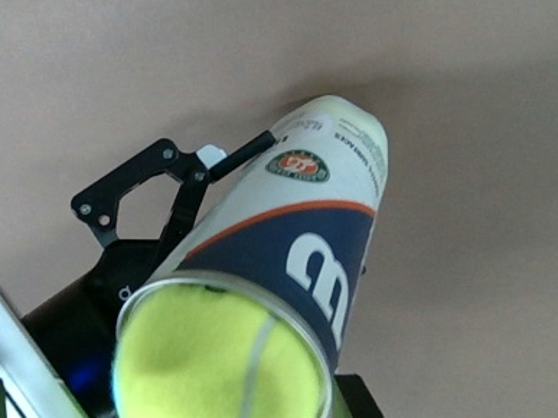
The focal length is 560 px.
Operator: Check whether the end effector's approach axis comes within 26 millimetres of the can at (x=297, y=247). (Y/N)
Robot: N
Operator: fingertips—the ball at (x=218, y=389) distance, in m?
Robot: 0.015
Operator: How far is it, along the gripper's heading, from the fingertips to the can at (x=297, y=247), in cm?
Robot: 3.7
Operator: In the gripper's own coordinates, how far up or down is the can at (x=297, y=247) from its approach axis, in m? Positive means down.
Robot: -0.033
